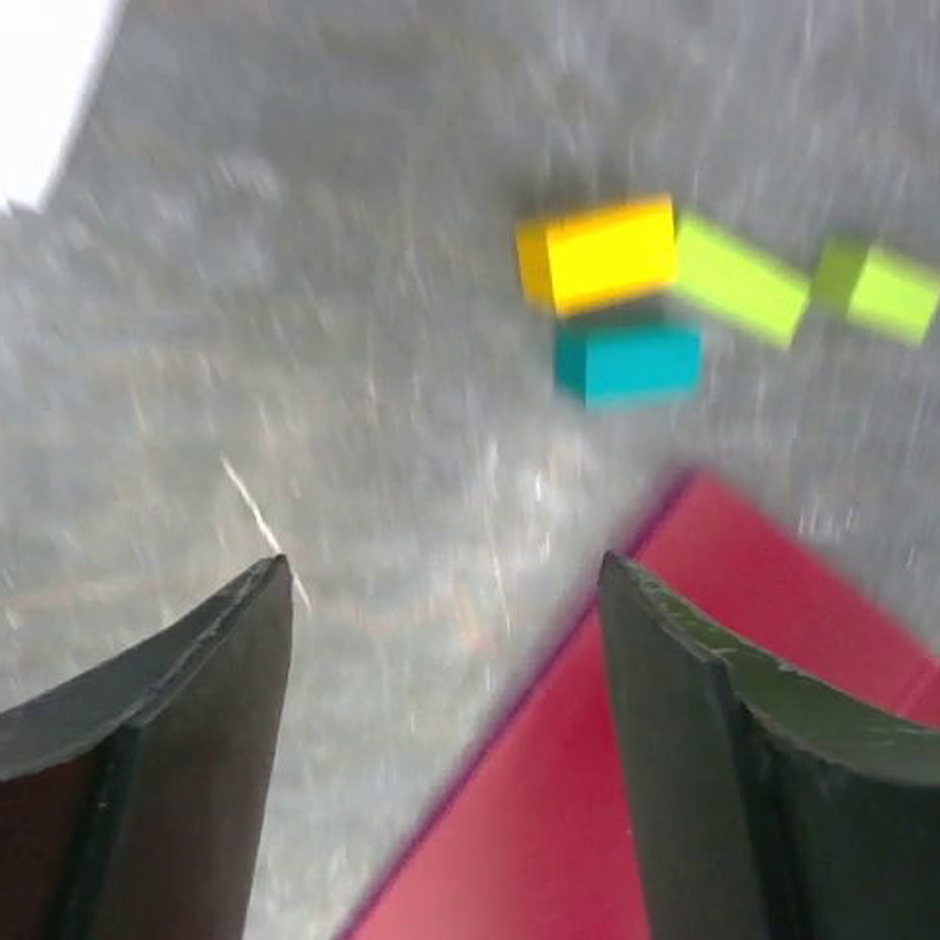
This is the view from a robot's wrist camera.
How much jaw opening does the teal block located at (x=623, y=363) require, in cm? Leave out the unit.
2.9
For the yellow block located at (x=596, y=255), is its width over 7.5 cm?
No
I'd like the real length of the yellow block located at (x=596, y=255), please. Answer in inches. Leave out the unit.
2.2
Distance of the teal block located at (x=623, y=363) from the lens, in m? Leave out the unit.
0.310
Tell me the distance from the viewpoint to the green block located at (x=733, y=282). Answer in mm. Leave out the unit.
332
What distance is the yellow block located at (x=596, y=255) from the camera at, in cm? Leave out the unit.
29.0
